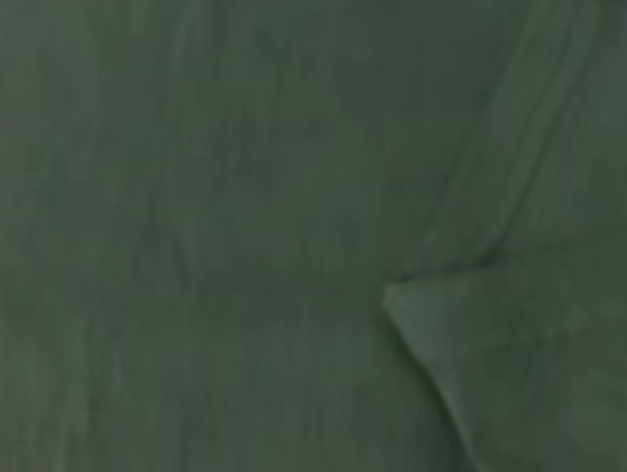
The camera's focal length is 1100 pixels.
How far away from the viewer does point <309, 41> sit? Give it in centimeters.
Around 33.6 centimeters

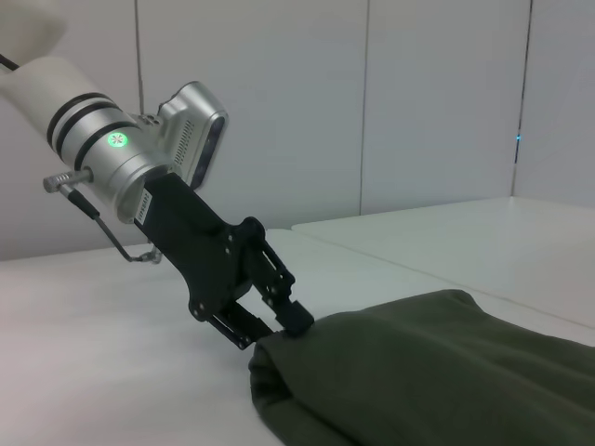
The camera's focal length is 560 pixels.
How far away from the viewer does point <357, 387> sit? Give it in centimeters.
Around 34.5 centimeters

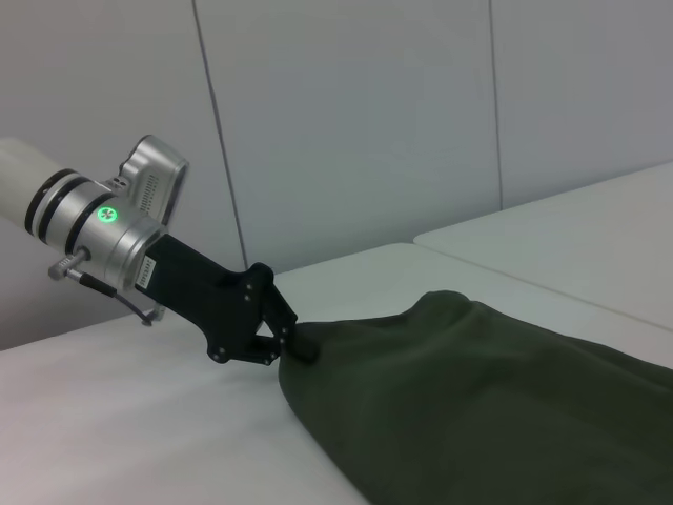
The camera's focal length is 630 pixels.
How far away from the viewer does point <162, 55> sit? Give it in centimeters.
Around 70.8 centimeters

